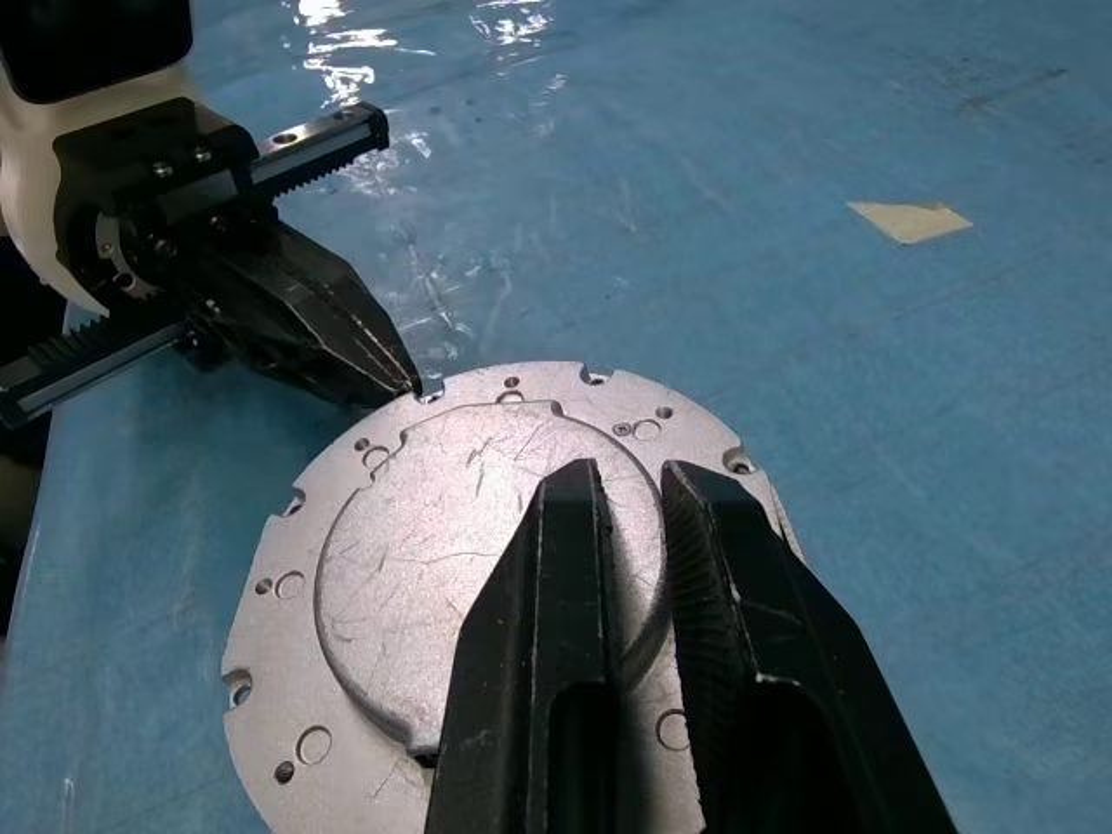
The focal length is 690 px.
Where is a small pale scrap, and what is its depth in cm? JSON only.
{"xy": [909, 225], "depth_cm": 22.8}
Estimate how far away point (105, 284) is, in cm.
18.0
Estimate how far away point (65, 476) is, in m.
0.207
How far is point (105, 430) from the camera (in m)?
0.218
